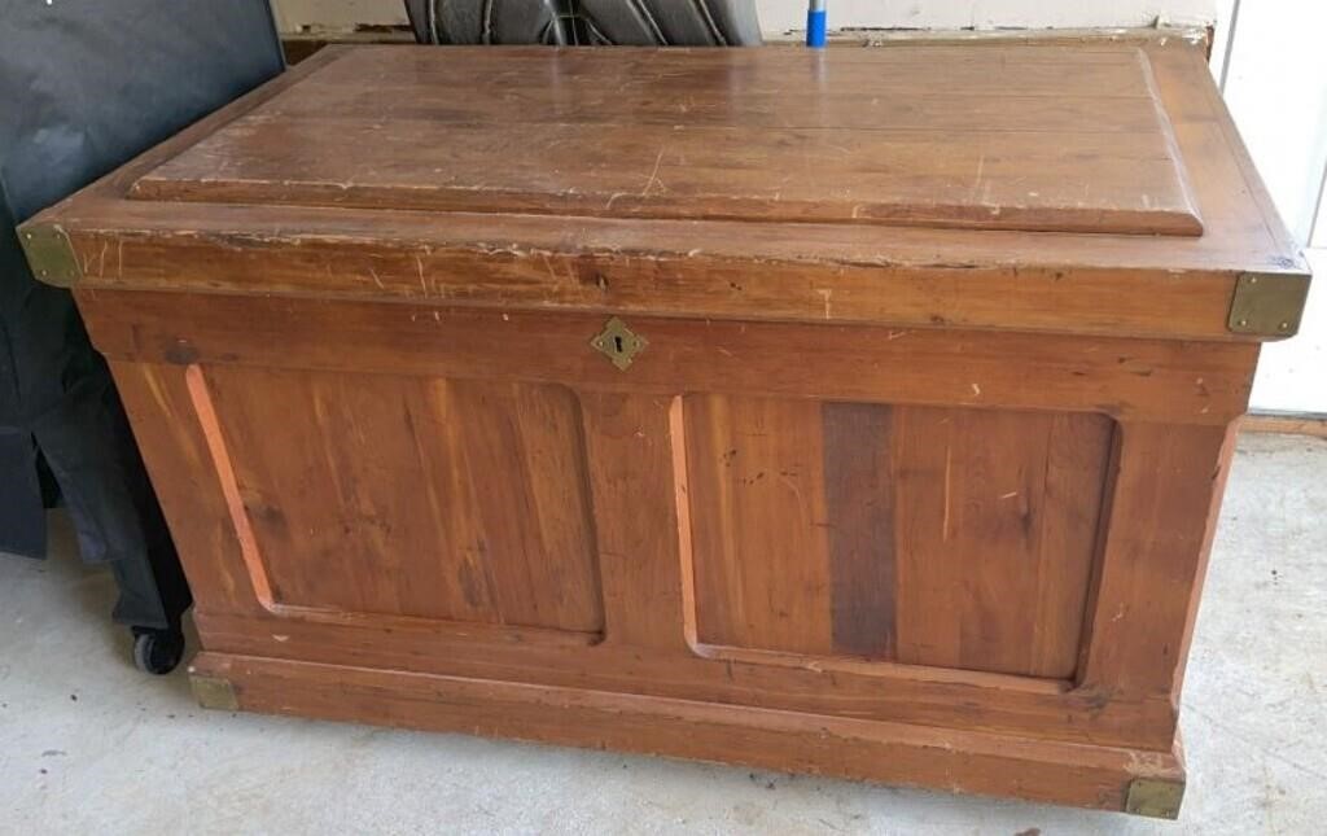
Taking its longest dimension, the wooden chest measures about 0.95 m.
The true width of the brass corner bracket located at (x=1268, y=303) is 0.06 m.
Judging from the image, the chest lid located at (x=719, y=185) is about 0.99 m long.
